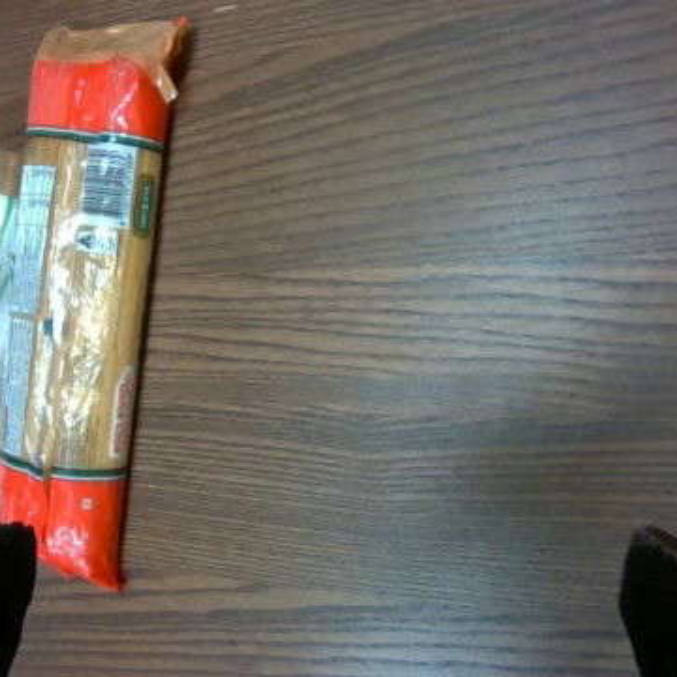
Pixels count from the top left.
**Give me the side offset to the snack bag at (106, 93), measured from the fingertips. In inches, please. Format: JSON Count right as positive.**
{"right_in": -4.6}

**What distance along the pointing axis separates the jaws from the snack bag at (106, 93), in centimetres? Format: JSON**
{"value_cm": 27.3}

